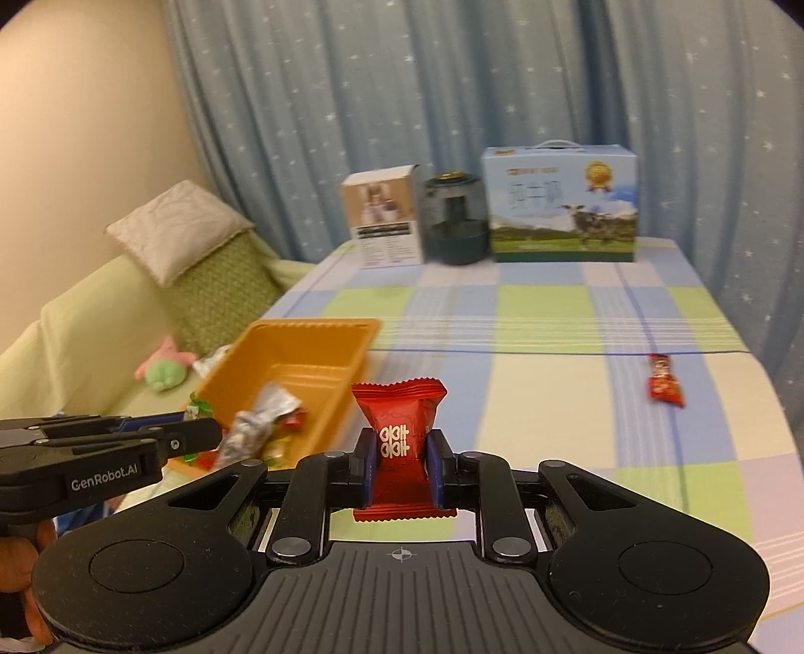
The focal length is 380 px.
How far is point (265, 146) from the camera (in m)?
1.211
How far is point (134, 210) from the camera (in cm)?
119.9
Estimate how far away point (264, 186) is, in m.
1.375
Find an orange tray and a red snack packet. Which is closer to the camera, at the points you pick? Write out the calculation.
Orange tray: pixel (316, 357), depth ~ 52.8 cm
Red snack packet: pixel (400, 412), depth ~ 14.7 cm
Comparison: 14.7 < 52.8
Answer: red snack packet
